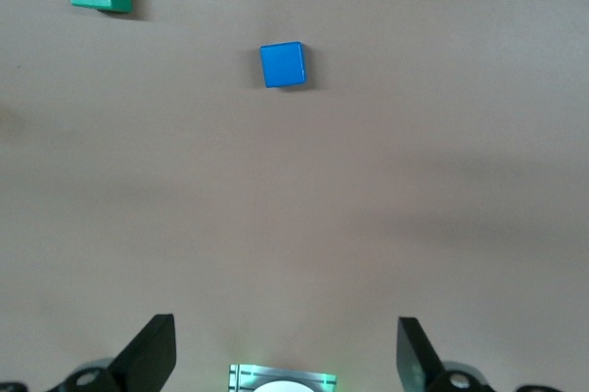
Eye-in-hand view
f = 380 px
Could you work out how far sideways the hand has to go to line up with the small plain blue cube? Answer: left 2.8 centimeters
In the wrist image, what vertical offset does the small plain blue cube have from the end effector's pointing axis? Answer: up 18.1 centimeters
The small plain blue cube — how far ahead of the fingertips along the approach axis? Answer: approximately 32.0 centimeters
